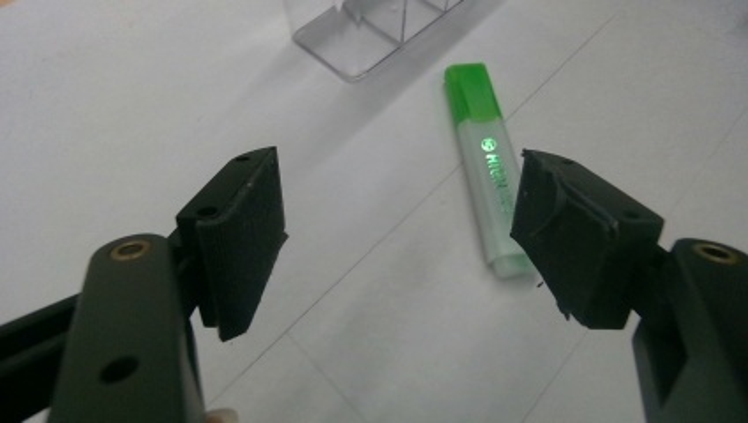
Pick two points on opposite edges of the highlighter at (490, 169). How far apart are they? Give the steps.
Actual size ≈ 2.4 cm
Edge pixels: (465, 175), (515, 164)
Size in pixels = √((515 - 465)² + (175 - 164)²) = 51 px
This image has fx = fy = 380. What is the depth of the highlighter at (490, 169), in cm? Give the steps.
Depth = focal length × actual size / size in pixels = 380 × 2.4 / 51 = 17.9 cm
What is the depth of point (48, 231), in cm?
18.6
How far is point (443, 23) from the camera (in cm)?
24.6
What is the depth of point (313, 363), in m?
0.16
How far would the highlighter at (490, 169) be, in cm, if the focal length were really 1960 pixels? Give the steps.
Depth = focal length × actual size / size in pixels = 1960 × 2.4 / 51 = 92.2 cm
